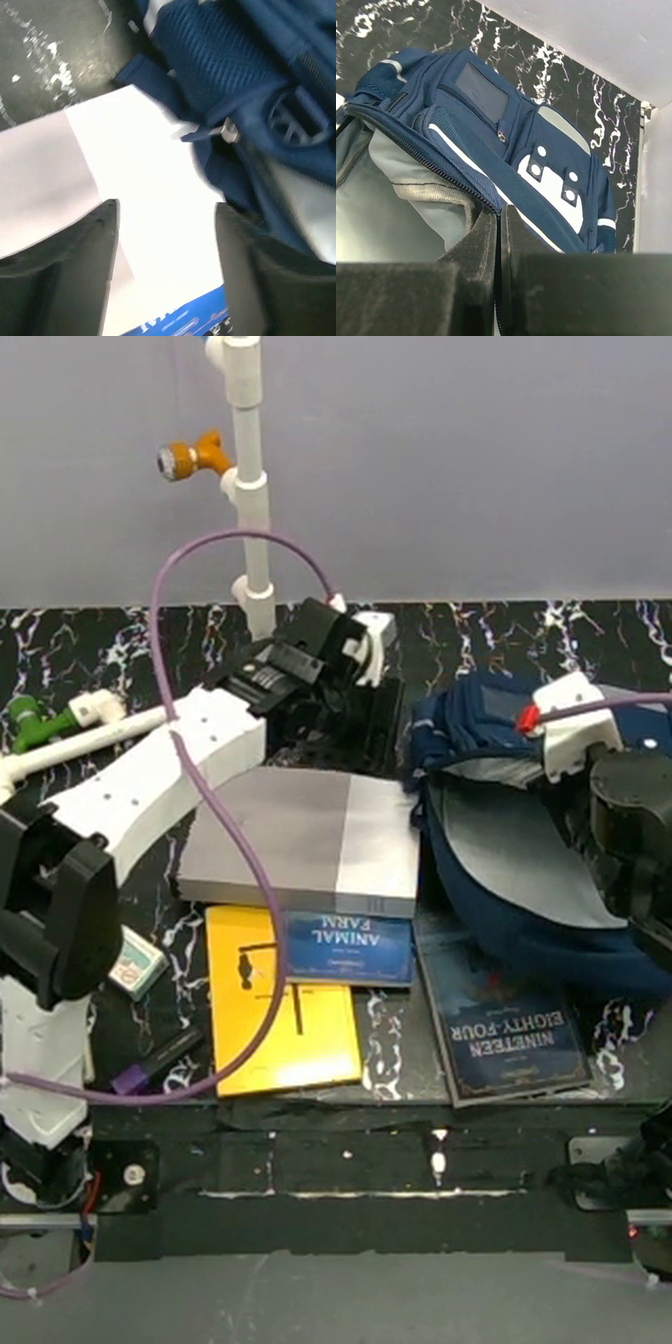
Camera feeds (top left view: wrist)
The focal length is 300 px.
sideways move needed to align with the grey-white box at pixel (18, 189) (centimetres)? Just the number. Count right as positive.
-10.0
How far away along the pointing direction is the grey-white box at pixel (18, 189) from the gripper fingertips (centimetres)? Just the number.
3.8
